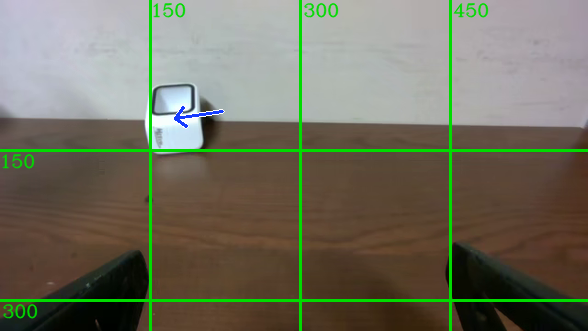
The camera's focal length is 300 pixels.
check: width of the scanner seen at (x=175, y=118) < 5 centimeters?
Nope.
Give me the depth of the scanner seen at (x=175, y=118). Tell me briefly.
The depth is 46.9 centimeters.
